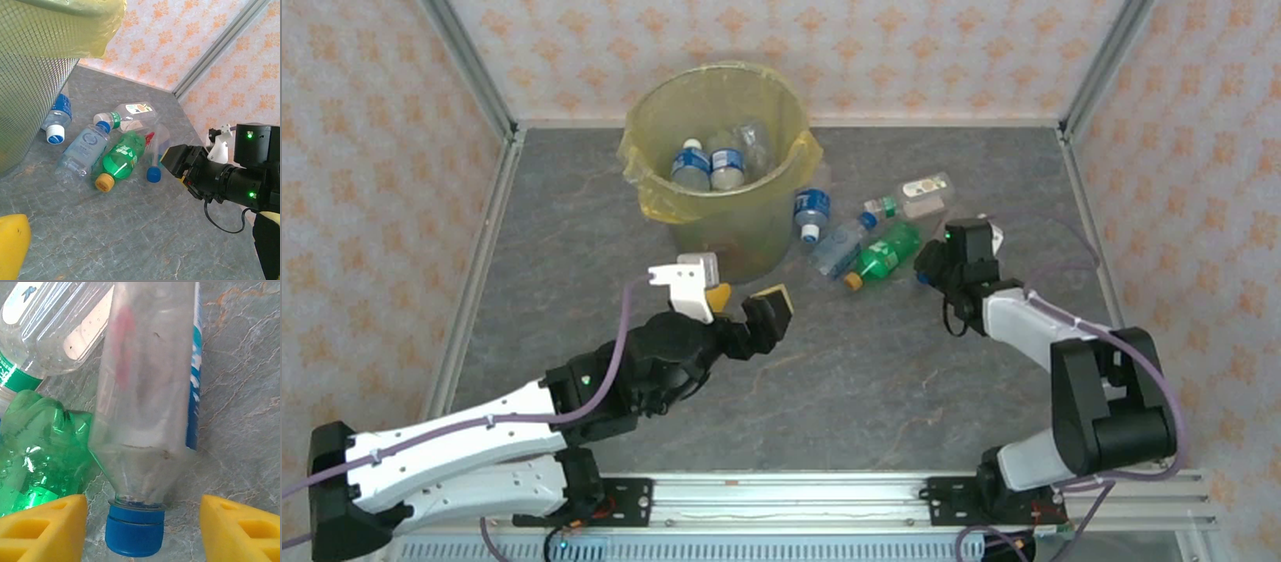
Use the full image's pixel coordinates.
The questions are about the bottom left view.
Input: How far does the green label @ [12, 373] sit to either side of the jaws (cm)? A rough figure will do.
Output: left 10 cm
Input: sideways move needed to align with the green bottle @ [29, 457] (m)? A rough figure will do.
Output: left 0.06 m
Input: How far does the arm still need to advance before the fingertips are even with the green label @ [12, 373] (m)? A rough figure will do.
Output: around 0.10 m
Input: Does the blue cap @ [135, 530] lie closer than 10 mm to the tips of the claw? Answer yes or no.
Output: no
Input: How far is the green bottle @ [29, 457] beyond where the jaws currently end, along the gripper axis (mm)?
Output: around 34 mm
